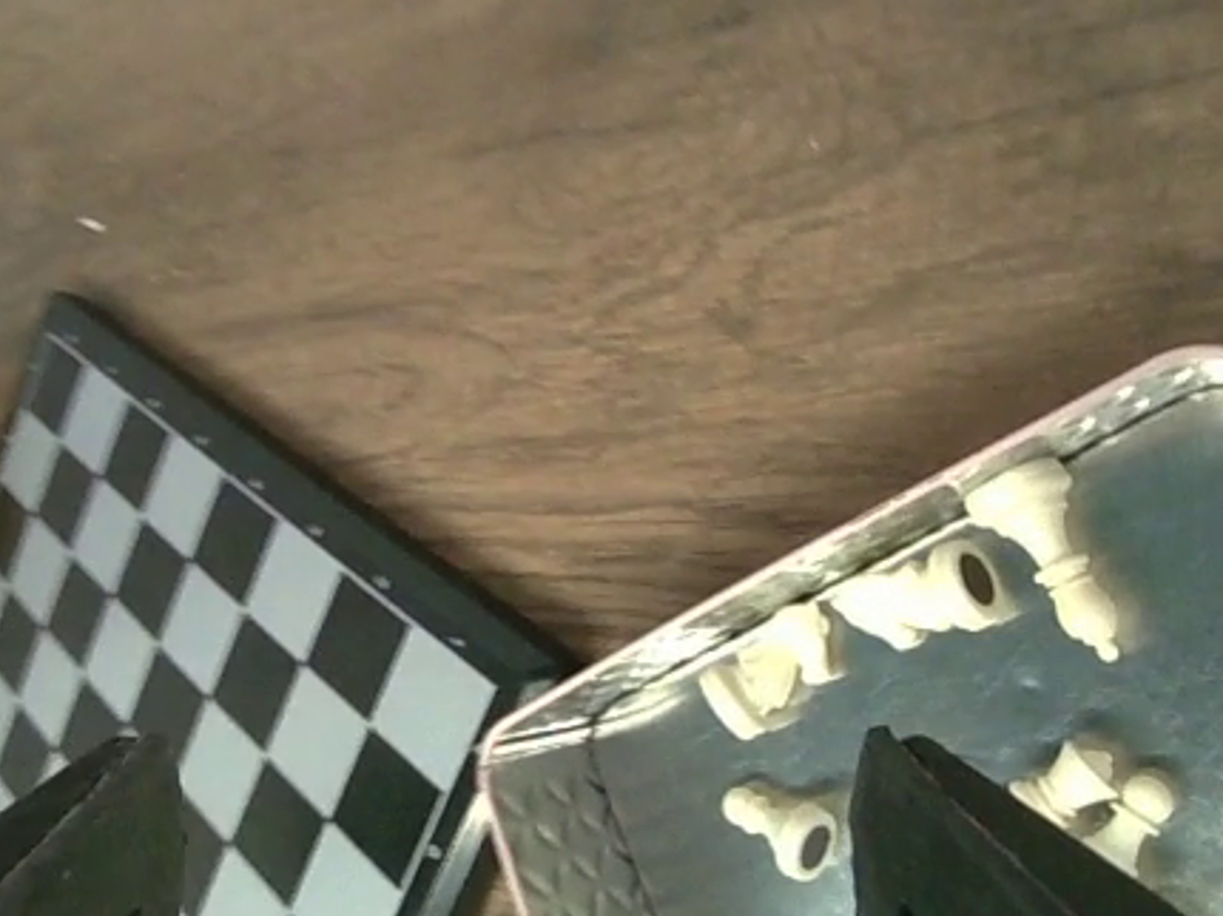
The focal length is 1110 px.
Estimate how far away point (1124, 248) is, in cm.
22.2
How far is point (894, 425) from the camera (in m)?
0.246
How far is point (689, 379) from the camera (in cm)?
27.9
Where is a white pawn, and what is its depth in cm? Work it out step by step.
Position in the image: (797, 826)
Edges: (751, 783), (831, 864)
Size in pixels = √((831 − 751)² + (864 − 783)²) = 114 px
Actual size ≈ 2.3 cm
Depth = focal length × actual size / size in pixels = 1110 × 2.3 / 114 = 22.4 cm
